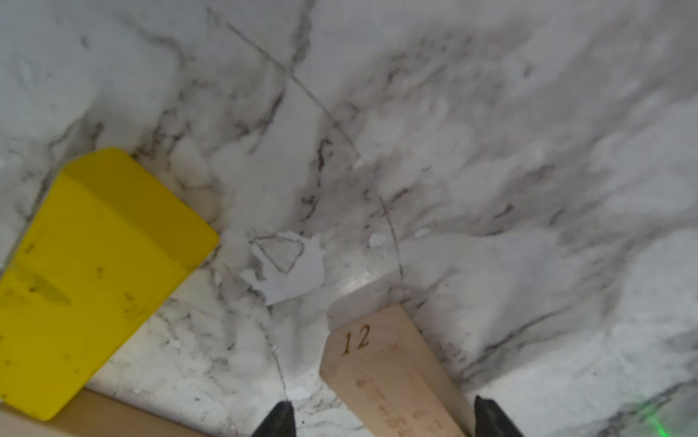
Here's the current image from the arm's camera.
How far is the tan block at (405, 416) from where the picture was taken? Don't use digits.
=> Eighty-five millimetres
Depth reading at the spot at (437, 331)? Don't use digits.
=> Ninety millimetres
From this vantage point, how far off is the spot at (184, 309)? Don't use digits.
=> One hundred millimetres
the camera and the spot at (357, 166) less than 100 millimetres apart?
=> Yep
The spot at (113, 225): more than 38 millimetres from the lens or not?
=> Yep
